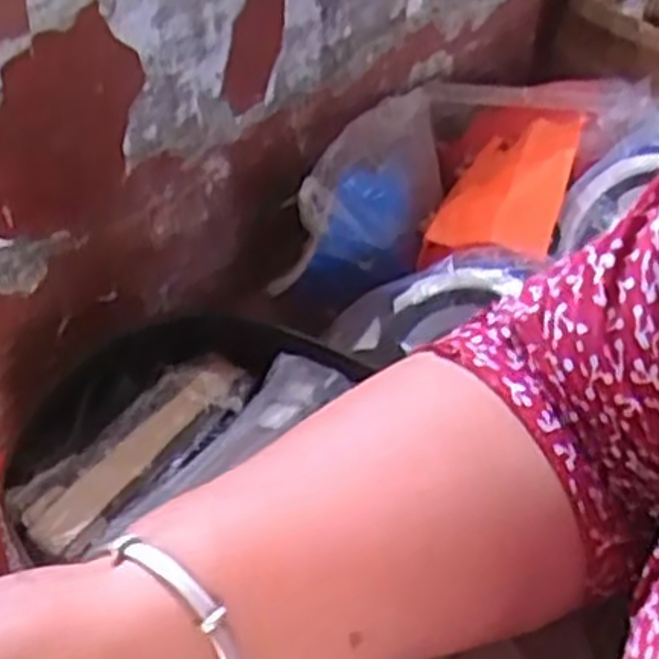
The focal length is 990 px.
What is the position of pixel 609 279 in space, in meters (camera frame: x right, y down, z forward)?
(0.090, -0.016, 0.324)

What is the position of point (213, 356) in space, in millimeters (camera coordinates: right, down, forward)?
(-110, 26, 934)

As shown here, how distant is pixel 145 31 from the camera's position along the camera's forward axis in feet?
2.991

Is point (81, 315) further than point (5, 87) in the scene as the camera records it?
Yes

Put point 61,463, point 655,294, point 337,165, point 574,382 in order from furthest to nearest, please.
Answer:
point 337,165
point 61,463
point 574,382
point 655,294

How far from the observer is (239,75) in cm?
101.2

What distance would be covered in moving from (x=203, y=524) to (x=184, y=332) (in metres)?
0.666

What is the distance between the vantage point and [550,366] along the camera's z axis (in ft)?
1.135

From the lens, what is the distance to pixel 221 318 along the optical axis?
93.4cm

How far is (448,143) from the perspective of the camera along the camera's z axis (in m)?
1.263

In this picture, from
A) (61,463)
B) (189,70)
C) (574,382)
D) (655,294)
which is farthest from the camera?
(189,70)

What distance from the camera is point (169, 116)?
0.966 metres

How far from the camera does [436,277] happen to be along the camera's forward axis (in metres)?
0.990

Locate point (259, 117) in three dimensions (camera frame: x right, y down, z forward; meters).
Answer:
(-0.077, -0.231, 1.077)

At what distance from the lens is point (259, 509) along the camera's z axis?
27.8 centimetres

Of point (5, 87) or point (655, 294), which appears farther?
point (5, 87)

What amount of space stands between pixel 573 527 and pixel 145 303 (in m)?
0.818

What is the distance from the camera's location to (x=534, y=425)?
339 millimetres

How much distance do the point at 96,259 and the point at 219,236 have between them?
0.569ft

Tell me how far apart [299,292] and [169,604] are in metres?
0.872

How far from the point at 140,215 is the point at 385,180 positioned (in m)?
0.276

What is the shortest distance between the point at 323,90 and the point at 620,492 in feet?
2.823
